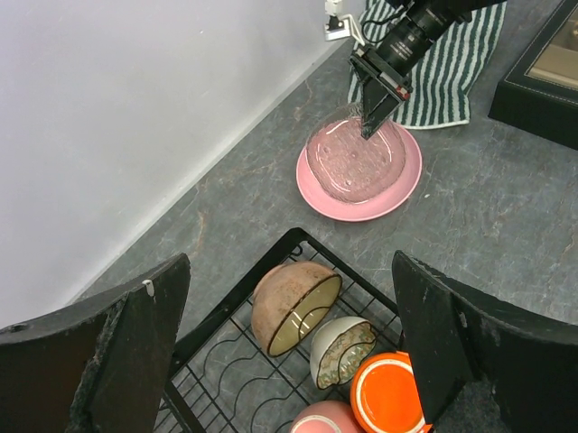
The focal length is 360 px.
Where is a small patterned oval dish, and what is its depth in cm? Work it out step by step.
Pixel: (344, 342)
Opposite edges: (314, 381), (361, 317)
Size in the image = sqrt((361 - 314)**2 + (381 - 317)**2) = 79 px
Real size ~ 9.2 cm
Depth = focal length * real size / size in the image = 360 * 9.2 / 79 = 41.9 cm
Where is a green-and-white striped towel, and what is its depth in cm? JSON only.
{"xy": [446, 74], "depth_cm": 58.6}
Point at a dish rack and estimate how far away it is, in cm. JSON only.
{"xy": [226, 388], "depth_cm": 47.9}
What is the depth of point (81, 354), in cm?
7.4
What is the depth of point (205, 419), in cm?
46.9
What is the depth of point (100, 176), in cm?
56.8
